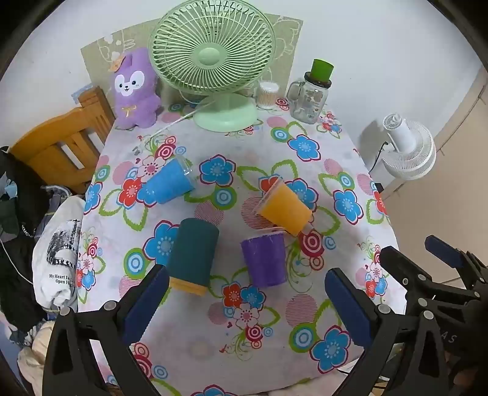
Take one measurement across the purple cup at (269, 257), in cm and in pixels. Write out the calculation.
True span ~ 5.8 cm
Endpoints: (244, 261), (285, 255)
Span in the image = sqrt((285 - 244)**2 + (261 - 255)**2) = 41 px
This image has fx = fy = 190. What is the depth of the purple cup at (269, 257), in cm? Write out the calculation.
Depth = focal length * true span / span in the image = 190 * 5.8 / 41 = 26.9 cm
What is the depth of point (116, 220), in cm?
31.0
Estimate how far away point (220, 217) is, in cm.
33.2
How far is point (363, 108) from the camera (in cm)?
57.0
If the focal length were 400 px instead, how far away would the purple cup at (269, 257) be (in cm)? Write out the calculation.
Depth = focal length * true span / span in the image = 400 * 5.8 / 41 = 56.6 cm
